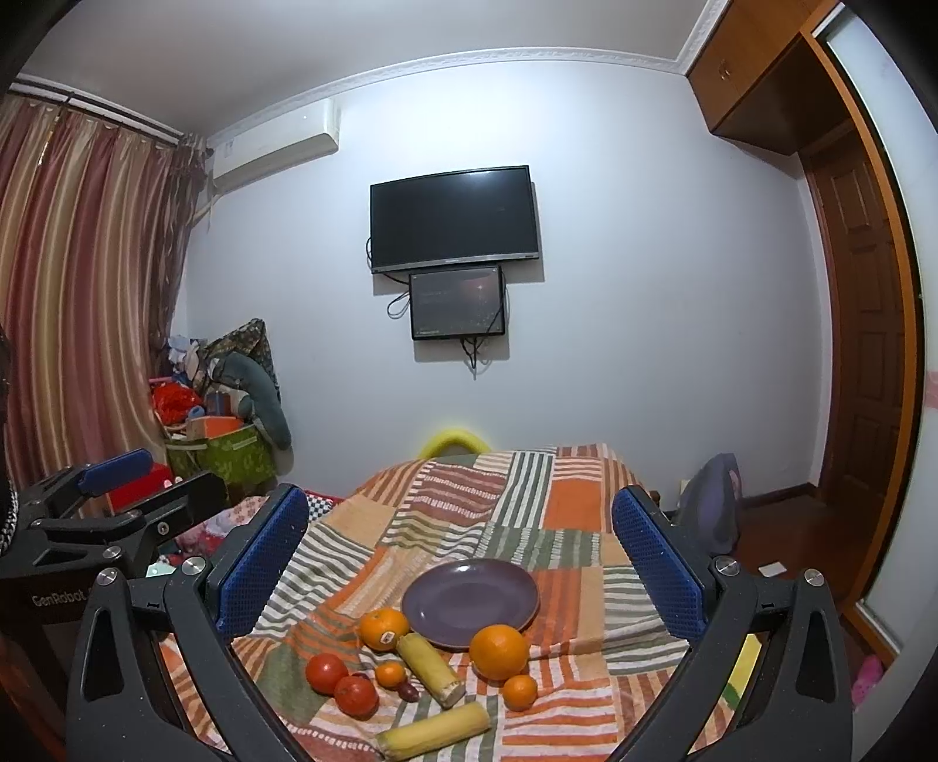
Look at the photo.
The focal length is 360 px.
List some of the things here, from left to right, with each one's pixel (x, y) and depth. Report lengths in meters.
white air conditioner: [310, 132]; 1.425 m
red tomato: [323, 672]; 0.279 m
orange fruit: [380, 629]; 0.360 m
orange fruit: [390, 675]; 0.295 m
corn cob: [442, 683]; 0.280 m
purple plate: [448, 604]; 0.458 m
black television: [463, 217]; 1.437 m
small black monitor: [463, 302]; 1.474 m
orange fruit: [498, 652]; 0.303 m
orange fruit: [519, 693]; 0.258 m

